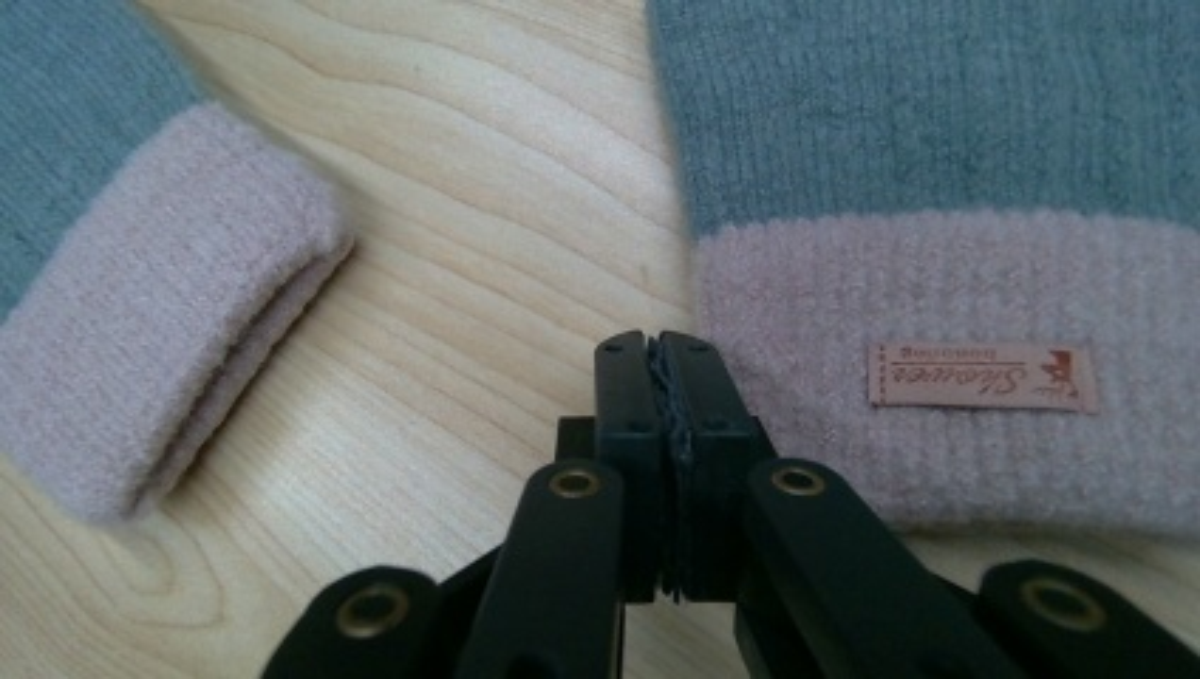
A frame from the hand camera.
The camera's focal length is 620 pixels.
Input: Width of the cuff label please. (in metres) Roughly is fine.
Output: 0.01 m
